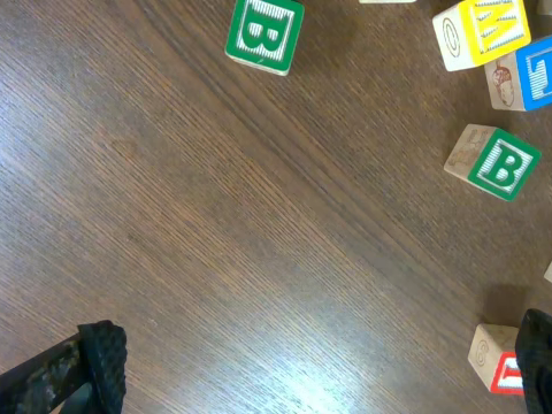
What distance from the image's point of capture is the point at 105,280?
0.240m

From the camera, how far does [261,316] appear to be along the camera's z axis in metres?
0.244

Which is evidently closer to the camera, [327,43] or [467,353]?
[327,43]

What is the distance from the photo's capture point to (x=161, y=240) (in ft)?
0.760

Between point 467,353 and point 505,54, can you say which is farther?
point 467,353

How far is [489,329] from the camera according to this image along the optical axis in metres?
0.237

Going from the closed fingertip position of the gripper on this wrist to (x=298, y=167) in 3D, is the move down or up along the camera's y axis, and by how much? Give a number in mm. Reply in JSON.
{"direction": "up", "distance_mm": 57}

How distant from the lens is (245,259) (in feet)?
0.767

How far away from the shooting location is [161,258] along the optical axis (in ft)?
0.771

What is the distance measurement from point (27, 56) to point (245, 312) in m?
0.187

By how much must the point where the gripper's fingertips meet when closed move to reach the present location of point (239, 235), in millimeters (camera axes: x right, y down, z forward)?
(-29, -17, 135)

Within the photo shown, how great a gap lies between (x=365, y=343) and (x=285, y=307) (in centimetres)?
6.1

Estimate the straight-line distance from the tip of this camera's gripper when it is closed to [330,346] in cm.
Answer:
16.9

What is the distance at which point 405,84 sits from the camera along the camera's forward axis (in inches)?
7.97

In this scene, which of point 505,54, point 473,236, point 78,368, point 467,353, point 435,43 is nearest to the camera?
point 78,368

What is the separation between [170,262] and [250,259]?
0.159 feet

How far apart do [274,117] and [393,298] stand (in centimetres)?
13.8

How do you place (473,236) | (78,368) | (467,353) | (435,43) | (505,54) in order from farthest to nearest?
(467,353)
(473,236)
(435,43)
(505,54)
(78,368)

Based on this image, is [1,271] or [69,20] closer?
[69,20]

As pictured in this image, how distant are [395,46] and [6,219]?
0.796 ft

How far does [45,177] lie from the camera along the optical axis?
22.3 centimetres

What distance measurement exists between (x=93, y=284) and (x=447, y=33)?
24.9 centimetres

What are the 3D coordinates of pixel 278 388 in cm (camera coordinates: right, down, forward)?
(0.2, 12.6, 26.0)

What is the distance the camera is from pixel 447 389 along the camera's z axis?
0.257 m

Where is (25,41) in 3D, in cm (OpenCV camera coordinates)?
(-12.9, -8.5, 20.4)

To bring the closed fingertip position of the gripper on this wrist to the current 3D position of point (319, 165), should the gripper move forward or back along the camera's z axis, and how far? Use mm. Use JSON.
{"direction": "forward", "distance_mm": 121}

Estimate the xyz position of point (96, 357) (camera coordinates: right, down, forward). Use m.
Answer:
(-0.037, 0.031, 0.081)
